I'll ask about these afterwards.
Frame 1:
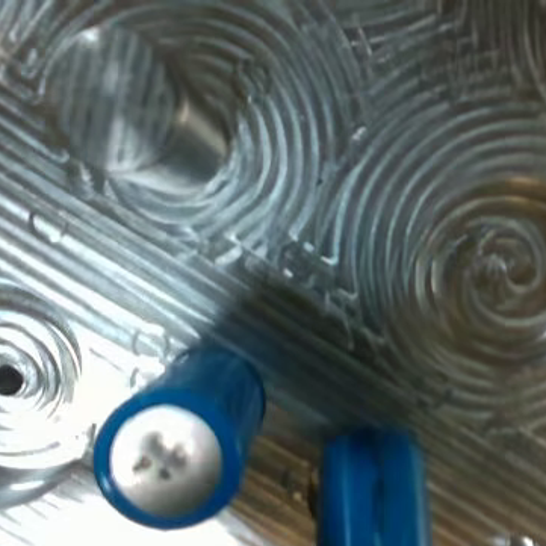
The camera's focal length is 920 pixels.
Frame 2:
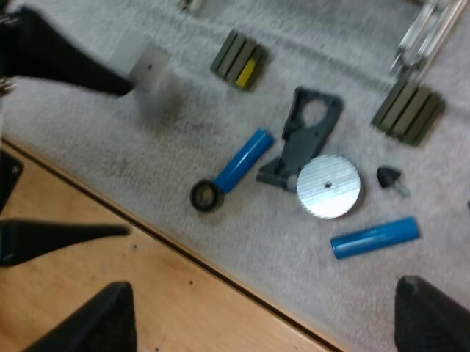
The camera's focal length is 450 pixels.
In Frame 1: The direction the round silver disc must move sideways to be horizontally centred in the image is right.
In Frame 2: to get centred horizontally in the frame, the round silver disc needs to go left.
